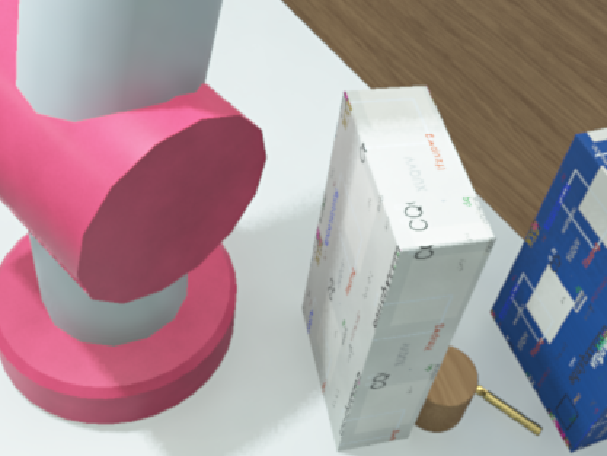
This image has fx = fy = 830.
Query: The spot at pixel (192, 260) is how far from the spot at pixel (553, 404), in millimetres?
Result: Around 218 mm.
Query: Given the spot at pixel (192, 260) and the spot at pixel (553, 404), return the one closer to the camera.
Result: It looks like the spot at pixel (192, 260) is nearer.
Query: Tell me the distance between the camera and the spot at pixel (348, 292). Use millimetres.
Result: 384 mm.
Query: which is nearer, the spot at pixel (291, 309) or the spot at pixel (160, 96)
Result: the spot at pixel (160, 96)
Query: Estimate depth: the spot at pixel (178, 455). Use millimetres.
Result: Looks like 431 mm.
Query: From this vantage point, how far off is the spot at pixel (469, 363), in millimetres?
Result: It's 444 mm away.
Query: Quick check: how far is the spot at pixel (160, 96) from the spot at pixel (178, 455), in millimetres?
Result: About 200 mm, straight-line.
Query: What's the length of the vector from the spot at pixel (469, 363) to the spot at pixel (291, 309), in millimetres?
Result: 109 mm or so.
